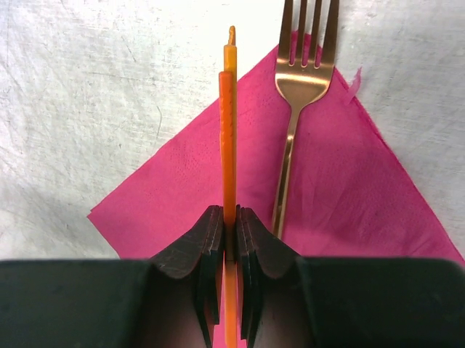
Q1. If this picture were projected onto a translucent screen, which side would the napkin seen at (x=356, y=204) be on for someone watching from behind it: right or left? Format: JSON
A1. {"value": "left"}

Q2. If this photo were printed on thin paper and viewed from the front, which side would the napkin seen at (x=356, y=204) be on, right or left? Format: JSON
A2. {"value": "right"}

